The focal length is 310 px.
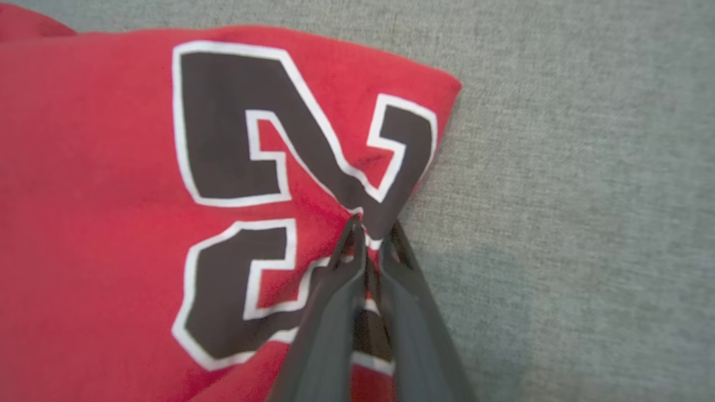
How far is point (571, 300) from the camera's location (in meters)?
0.09

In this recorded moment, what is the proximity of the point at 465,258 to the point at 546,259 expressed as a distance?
2.3cm

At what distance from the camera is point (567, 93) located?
93 mm

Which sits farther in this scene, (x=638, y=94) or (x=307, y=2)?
(x=307, y=2)

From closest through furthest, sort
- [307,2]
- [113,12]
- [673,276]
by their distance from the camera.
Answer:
[673,276], [307,2], [113,12]

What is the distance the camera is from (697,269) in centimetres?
8.2

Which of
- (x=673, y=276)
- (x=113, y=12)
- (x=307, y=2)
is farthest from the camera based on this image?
(x=113, y=12)

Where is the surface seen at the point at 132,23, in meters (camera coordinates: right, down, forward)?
(-0.099, -0.078, 0.133)

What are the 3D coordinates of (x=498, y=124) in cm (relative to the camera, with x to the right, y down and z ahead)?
(4.4, -2.4, 9.6)

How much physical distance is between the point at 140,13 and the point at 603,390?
0.717ft

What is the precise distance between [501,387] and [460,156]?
6.9 centimetres

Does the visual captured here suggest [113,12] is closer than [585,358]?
No

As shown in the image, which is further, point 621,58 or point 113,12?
point 113,12

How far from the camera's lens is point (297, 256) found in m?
0.09

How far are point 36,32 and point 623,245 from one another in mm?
221

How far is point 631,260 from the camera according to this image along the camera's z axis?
3.36 inches

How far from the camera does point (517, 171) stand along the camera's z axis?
0.306 feet

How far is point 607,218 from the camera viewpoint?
87mm

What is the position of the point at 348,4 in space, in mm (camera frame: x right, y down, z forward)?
(-3, -71, 111)

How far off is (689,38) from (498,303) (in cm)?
10.0

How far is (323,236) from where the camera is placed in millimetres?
97

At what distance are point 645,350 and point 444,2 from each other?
0.400 ft

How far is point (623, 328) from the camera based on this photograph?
8.4cm
